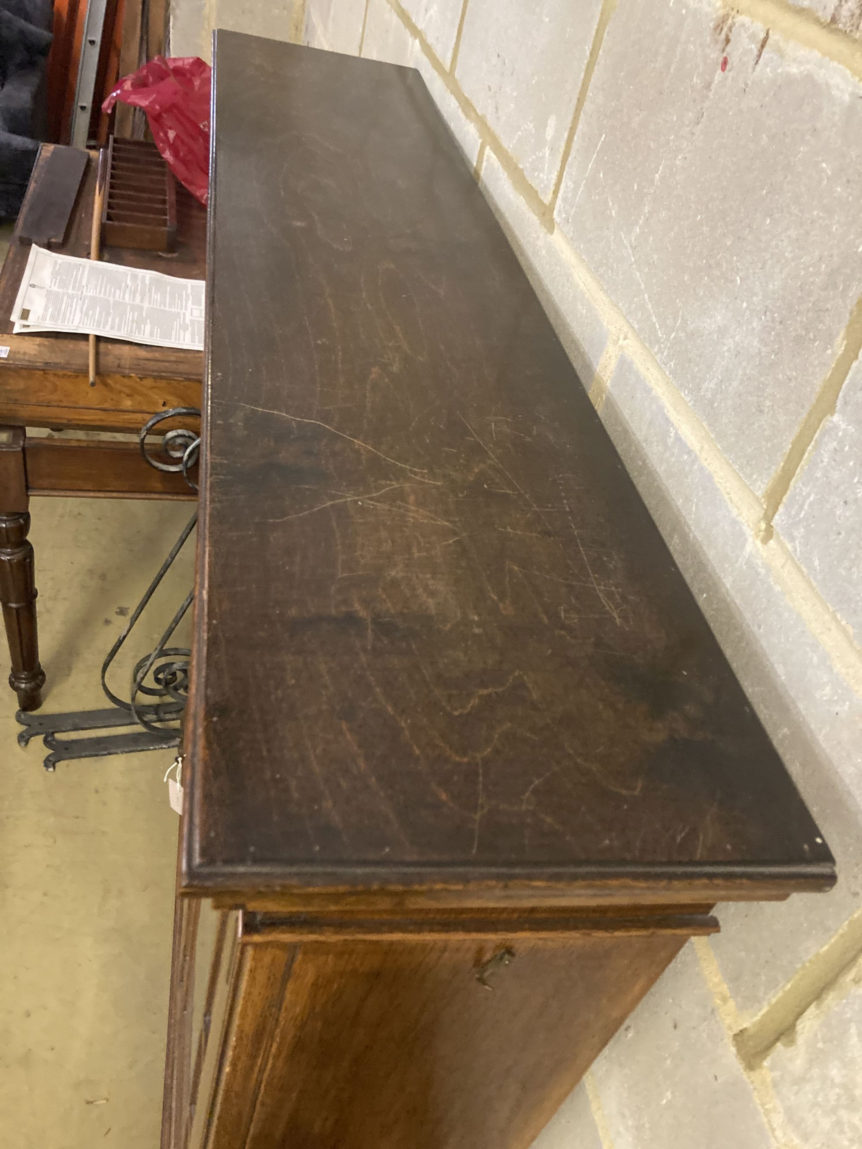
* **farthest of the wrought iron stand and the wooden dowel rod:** the wrought iron stand
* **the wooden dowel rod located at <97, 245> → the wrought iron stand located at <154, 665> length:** 0.72 metres
